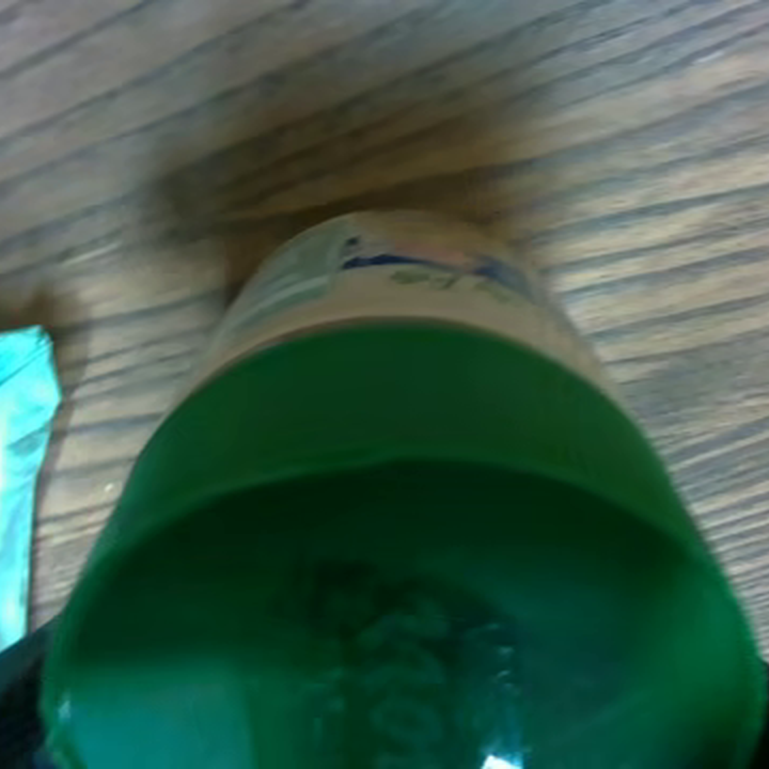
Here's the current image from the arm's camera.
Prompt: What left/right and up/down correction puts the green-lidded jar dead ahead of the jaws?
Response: Right by 0.2 centimeters, up by 3.2 centimeters.

